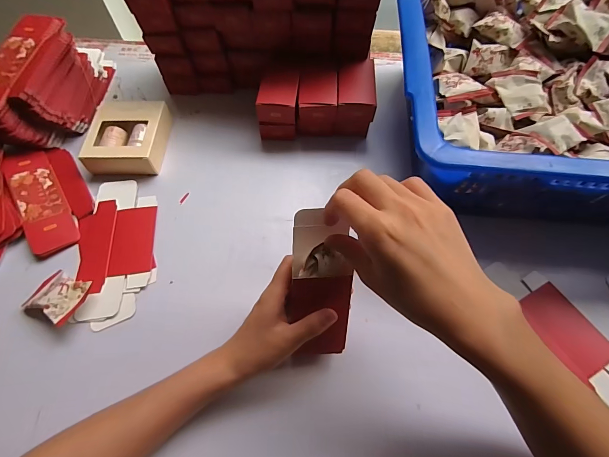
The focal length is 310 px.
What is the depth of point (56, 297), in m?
0.325
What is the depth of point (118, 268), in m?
0.368
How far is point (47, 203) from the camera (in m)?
0.405
